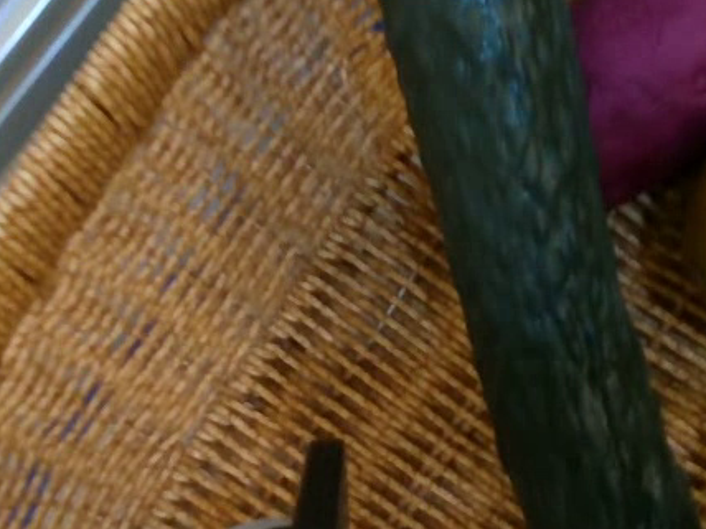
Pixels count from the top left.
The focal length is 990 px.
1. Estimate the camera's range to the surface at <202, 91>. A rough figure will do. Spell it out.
ten inches
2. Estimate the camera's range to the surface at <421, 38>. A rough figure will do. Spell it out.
eight inches
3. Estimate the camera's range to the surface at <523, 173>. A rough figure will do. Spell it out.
seven inches
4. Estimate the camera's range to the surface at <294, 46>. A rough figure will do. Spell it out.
ten inches
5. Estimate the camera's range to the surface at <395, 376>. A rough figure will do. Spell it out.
ten inches
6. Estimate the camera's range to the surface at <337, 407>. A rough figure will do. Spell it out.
eleven inches
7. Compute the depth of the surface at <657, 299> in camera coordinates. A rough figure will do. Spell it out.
ten inches
